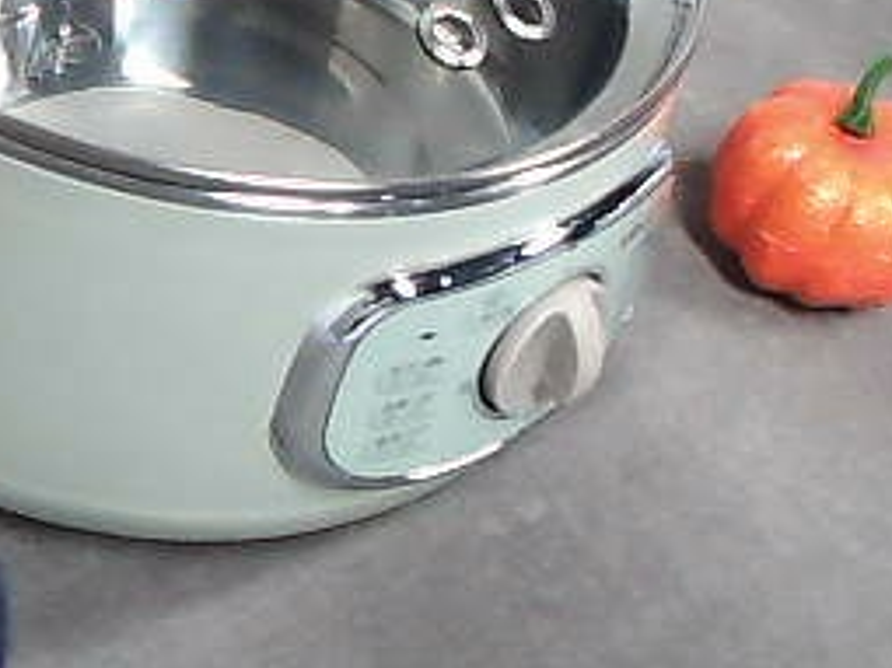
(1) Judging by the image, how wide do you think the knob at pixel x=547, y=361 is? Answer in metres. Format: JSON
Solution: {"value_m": 0.034}
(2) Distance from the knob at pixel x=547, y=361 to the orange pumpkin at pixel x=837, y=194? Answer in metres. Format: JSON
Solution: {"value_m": 0.176}
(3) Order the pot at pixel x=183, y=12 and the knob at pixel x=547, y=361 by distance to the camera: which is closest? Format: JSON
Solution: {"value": "knob"}
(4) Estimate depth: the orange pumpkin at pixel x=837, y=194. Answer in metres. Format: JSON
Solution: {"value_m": 0.514}
